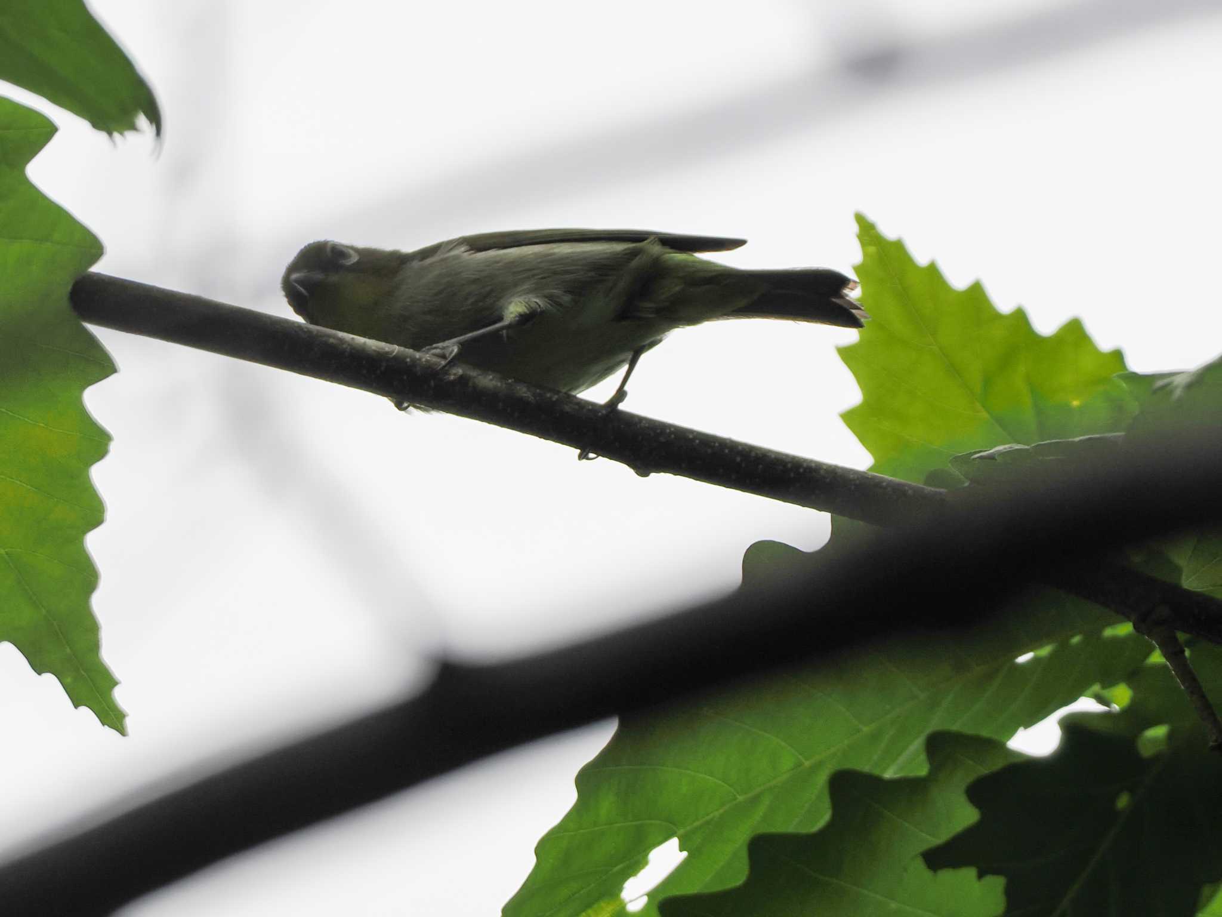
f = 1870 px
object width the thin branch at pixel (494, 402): 0.8 cm
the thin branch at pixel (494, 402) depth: 35.3 cm
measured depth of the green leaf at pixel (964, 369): 37.0 cm
